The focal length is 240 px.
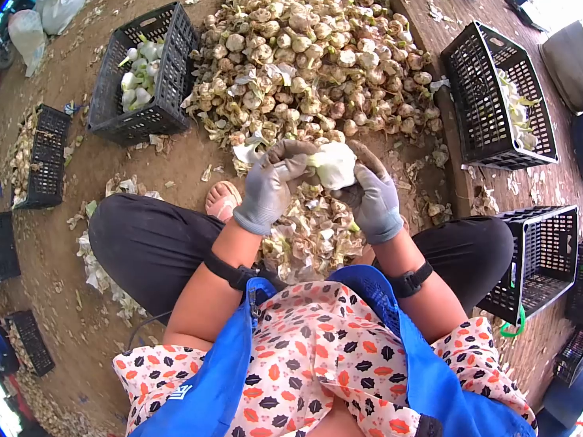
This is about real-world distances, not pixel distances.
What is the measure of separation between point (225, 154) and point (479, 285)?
73.9 centimetres

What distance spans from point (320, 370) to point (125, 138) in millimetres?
915

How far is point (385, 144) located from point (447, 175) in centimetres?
27.9

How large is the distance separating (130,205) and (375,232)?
375 mm

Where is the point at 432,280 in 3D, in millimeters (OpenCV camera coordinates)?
(210, 94, 313)

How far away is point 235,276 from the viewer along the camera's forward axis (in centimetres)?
32.9

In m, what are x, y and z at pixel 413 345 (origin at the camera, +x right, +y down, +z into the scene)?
(0.122, 0.130, 0.199)

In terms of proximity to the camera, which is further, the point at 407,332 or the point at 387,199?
the point at 387,199

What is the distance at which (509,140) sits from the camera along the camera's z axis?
0.402 metres

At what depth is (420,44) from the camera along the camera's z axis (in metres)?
0.610

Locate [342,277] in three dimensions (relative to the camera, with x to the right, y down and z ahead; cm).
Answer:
(7.3, 8.6, 34.3)

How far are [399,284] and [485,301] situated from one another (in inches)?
20.62

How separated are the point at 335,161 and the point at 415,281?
0.678ft

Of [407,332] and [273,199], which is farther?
[273,199]

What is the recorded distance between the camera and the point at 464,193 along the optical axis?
63.2 cm

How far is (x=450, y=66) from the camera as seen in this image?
0.593 meters

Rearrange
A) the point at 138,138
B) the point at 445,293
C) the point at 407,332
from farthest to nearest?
the point at 138,138 > the point at 445,293 > the point at 407,332

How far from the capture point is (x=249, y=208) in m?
0.315

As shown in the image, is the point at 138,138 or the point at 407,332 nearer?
the point at 407,332

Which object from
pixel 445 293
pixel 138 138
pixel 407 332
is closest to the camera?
pixel 407 332

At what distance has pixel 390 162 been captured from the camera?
72.3 centimetres

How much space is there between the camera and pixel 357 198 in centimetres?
37.5

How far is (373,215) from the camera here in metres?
0.332
